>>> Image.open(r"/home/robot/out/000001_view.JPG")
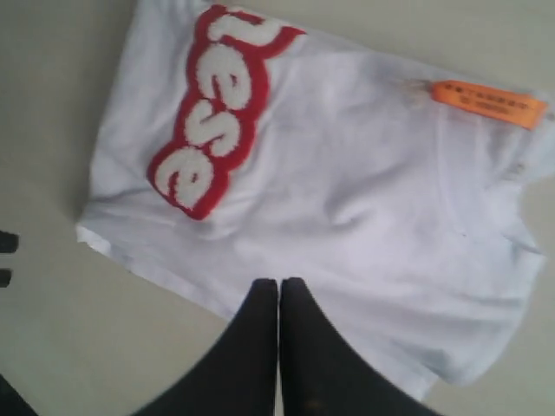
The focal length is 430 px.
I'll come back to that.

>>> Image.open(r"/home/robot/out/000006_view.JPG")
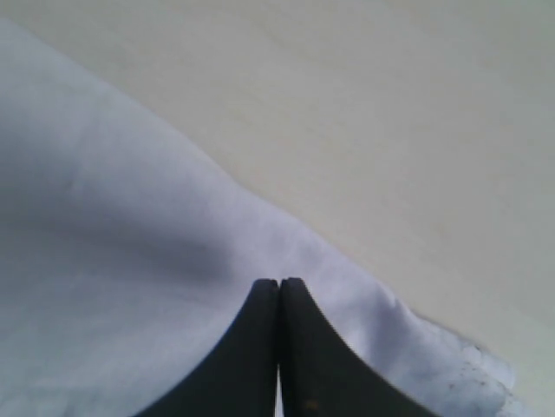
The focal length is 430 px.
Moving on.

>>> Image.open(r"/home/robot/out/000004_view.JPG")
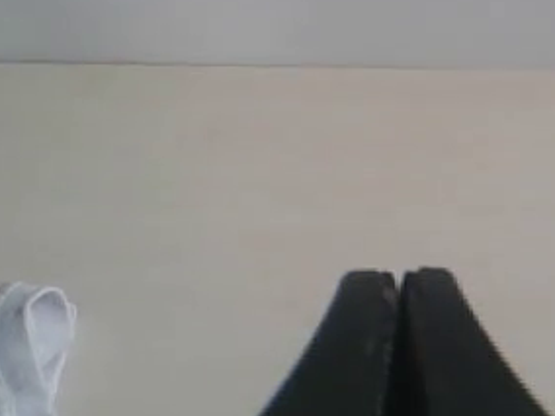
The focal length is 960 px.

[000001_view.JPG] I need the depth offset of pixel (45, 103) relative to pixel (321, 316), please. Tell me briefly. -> 327 millimeters.
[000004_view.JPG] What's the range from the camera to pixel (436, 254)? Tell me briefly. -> The camera is 508 millimeters from pixel (436, 254).
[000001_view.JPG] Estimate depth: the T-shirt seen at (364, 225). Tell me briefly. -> It's roughly 280 millimeters from the lens.
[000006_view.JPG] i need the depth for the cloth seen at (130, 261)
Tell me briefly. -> Around 148 millimeters.
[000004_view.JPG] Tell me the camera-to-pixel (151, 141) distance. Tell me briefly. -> Looks like 604 millimeters.
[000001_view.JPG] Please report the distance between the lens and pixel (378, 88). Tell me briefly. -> The depth is 281 millimeters.
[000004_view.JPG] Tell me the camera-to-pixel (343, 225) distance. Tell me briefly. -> Somewhere near 531 millimeters.
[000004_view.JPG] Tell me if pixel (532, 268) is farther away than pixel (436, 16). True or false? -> false
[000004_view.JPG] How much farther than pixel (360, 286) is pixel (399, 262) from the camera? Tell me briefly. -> Something like 394 millimeters.
